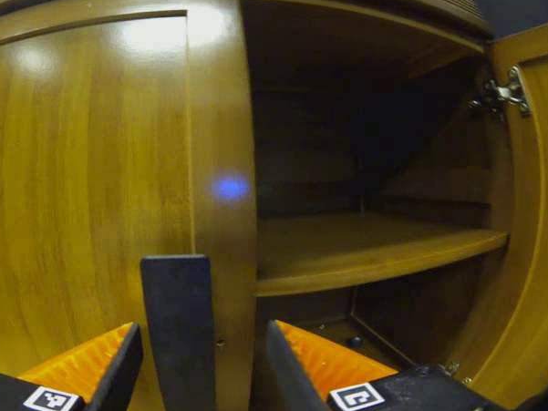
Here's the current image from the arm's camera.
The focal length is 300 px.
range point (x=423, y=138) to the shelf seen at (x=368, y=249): 219 mm
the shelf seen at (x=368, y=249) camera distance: 232 mm
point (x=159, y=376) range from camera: 107 mm
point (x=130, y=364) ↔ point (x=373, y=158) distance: 475 mm
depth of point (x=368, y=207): 505 mm
